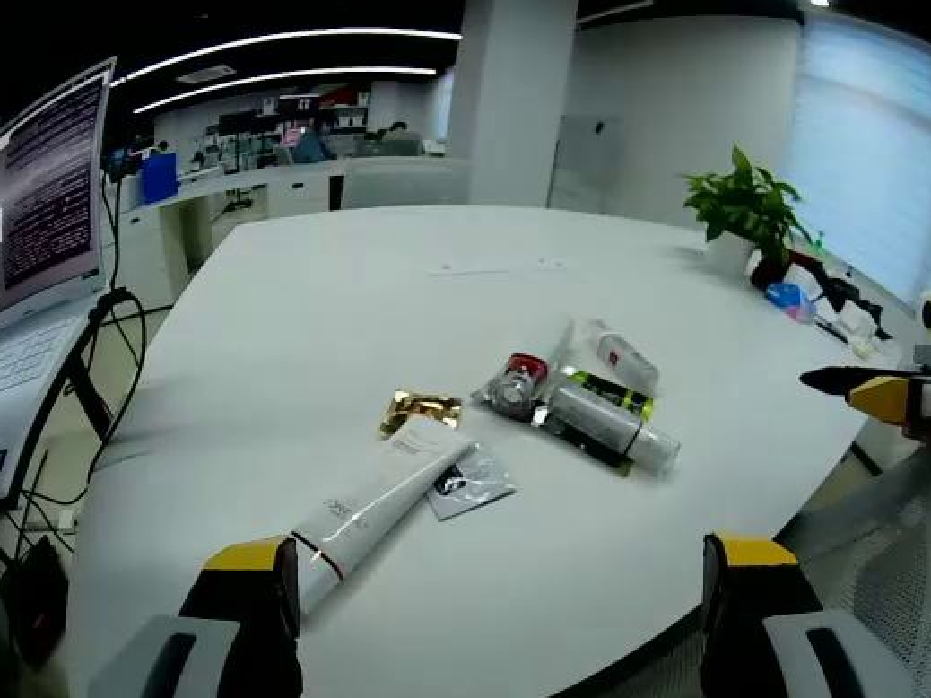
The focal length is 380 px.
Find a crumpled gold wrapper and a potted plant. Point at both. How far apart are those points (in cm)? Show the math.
Crumpled gold wrapper: at (418, 411), depth ≈ 33.5 cm
Potted plant: at (748, 209), depth ≈ 75.7 cm
Gap across the image ≈ 89.2 cm
Depth gap = 75.7 − 33.5 = 42.2 cm
Total distance = √(gap across the image² + depth gap²) = √(89.2² + 42.2²) = 98.7 cm
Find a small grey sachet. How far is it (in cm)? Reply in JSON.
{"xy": [470, 483], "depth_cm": 27.7}
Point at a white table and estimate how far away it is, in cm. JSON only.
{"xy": [345, 298], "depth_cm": 50.6}
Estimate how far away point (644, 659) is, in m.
0.18
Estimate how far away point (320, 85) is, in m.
4.34
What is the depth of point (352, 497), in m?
0.23
